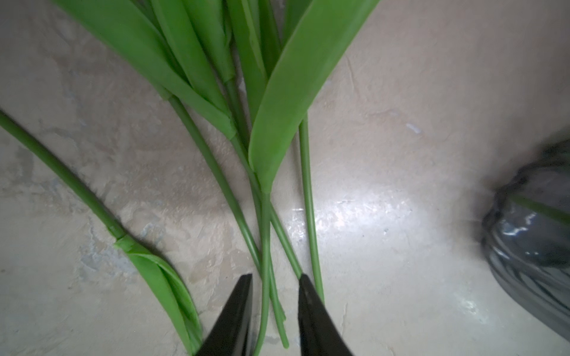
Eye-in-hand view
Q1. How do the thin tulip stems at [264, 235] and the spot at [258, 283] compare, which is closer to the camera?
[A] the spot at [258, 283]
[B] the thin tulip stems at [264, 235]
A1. B

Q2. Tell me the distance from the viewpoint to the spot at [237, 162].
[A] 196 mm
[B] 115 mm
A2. B

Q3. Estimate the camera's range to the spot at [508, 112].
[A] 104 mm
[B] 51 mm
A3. A

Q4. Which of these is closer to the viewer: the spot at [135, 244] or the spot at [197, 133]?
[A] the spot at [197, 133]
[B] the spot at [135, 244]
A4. A

